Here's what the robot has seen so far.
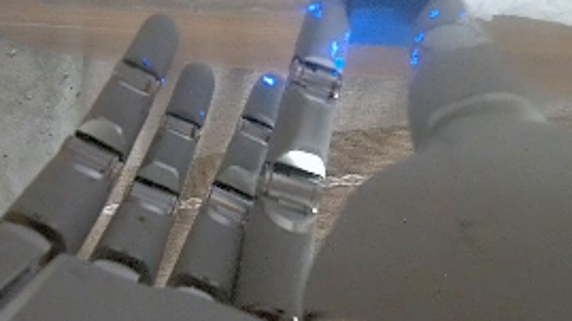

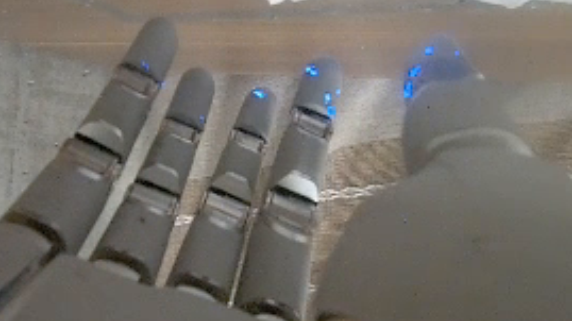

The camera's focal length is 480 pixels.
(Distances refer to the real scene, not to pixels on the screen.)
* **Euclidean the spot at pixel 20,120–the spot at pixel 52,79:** 6.5 centimetres
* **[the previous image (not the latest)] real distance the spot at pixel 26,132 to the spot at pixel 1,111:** 4.9 centimetres
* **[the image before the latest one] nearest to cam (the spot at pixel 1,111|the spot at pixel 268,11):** The spot at pixel 268,11
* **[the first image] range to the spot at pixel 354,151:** 54.6 centimetres
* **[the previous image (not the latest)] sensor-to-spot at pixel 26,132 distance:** 61.1 centimetres
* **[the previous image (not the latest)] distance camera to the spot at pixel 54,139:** 66.3 centimetres
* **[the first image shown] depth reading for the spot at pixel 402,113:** 53.3 centimetres
